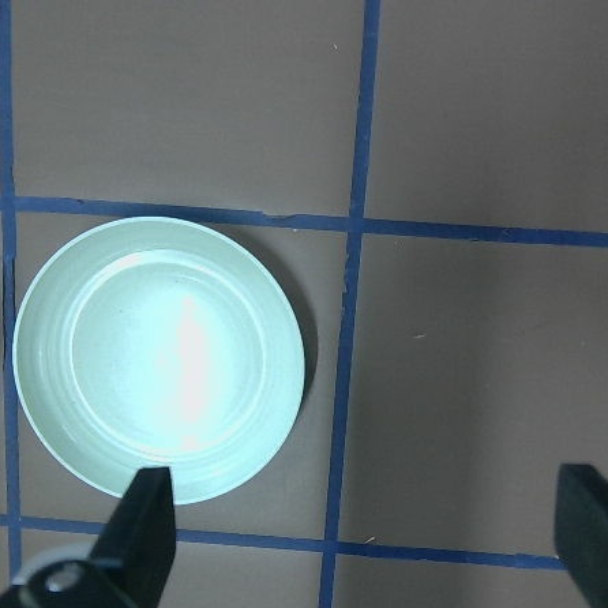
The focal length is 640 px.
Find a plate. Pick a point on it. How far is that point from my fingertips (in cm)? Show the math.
Where the fingertips would meet: at (363, 479), depth ~ 15.9 cm
Plate: at (160, 346), depth ~ 44.2 cm
Forward = object depth - fingertip depth = 44.2 - 15.9 = 28.3 cm
Right of the fingertips ~ -12.0 cm
Down from the fingertips ~ -2.3 cm
Straight-line distance = sqrt(forward**2 + right**2 + down**2) = sqrt(28.3**2 + (-12.0)**2 + (-2.3)**2) = 30.8 cm
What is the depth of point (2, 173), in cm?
43.0
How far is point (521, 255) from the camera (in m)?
0.427
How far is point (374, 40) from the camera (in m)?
0.405
